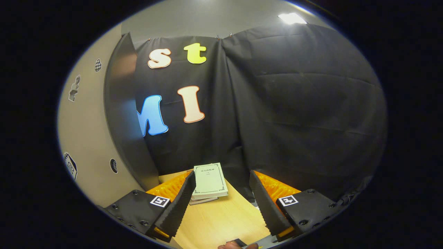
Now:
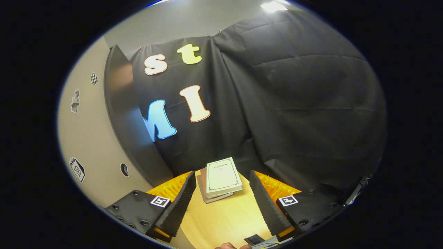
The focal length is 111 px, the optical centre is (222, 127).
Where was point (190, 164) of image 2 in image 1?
[177, 165]
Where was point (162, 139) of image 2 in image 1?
[153, 135]
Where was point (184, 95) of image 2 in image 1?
[182, 94]
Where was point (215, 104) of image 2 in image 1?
[211, 108]
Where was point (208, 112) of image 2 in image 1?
[203, 114]
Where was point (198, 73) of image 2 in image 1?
[200, 74]
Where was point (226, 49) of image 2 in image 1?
[232, 55]
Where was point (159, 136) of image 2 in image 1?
[150, 132]
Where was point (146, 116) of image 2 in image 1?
[140, 109]
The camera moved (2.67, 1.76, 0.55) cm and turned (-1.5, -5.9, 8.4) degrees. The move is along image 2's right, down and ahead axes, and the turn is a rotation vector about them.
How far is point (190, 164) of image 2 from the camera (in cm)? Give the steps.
Match in image 1: (177, 165)
Lens distortion: too large to triangulate
Depth ≈ 82.8 cm
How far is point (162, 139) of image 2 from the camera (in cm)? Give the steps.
Match in image 1: (153, 135)
Lens distortion: too large to triangulate
Depth ≈ 71.1 cm
